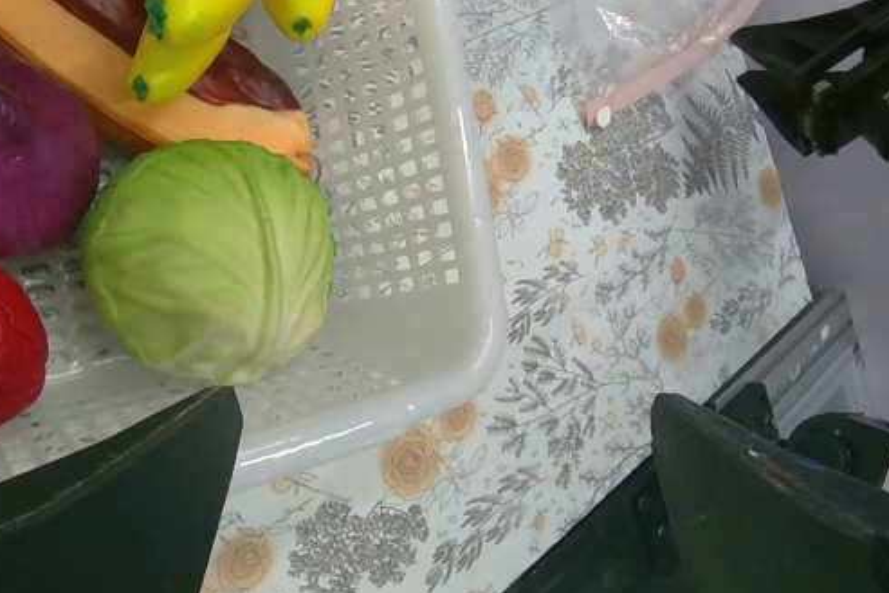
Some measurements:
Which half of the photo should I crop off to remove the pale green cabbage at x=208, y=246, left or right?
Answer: left
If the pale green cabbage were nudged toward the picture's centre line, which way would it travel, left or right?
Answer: right
